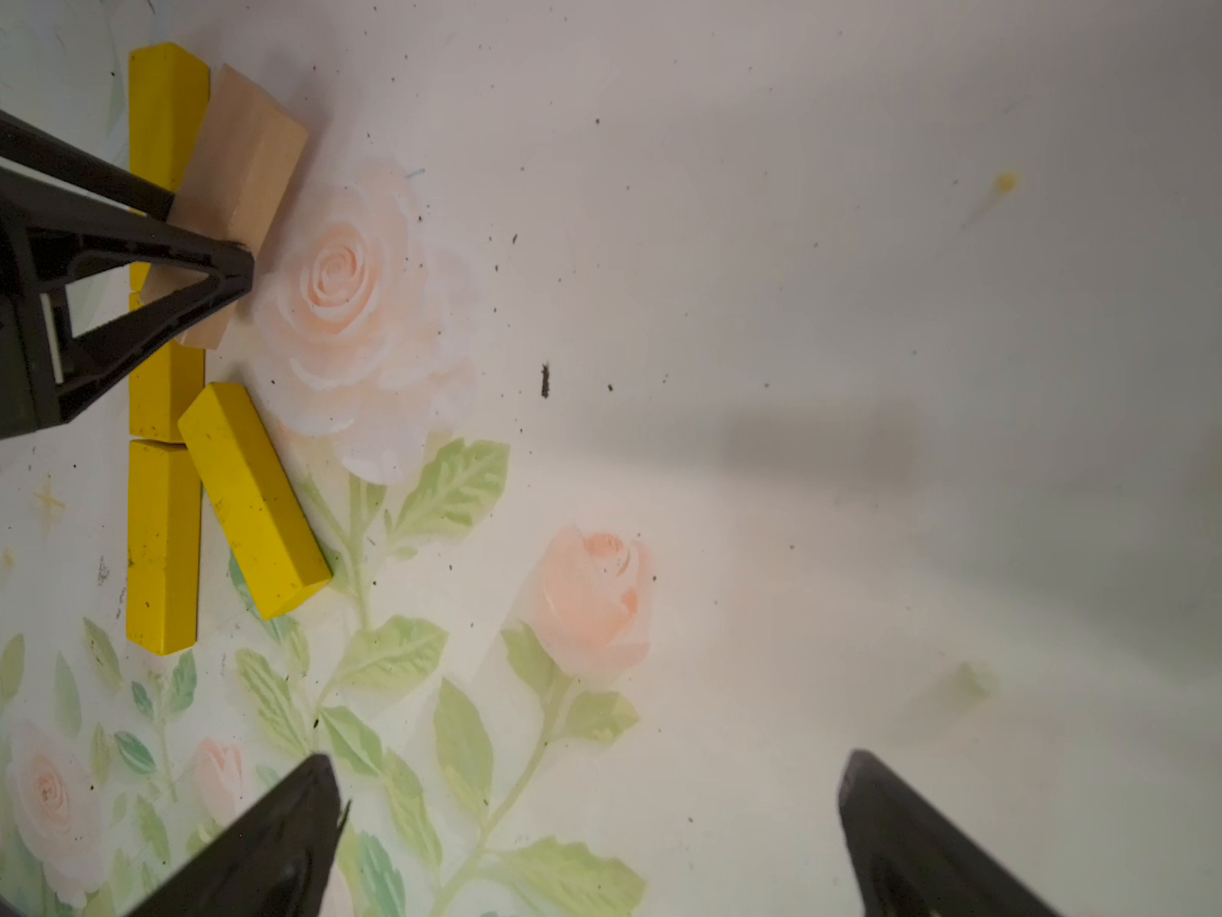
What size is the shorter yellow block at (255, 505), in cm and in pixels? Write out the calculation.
Real size ≈ 9.4 cm
Opposite edges: (203, 391), (300, 603)
Size in the image = sqrt((300 - 203)^2 + (603 - 391)^2) = 233 px
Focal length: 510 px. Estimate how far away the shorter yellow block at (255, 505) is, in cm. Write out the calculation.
Depth = focal length * real size / size in the image = 510 * 9.4 / 233 = 20.6 cm
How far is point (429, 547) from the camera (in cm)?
19.7
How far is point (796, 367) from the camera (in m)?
0.144
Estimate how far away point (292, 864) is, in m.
0.079
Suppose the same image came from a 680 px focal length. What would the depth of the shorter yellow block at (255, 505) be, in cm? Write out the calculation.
Depth = focal length * real size / size in the image = 680 * 9.4 / 233 = 27.4 cm
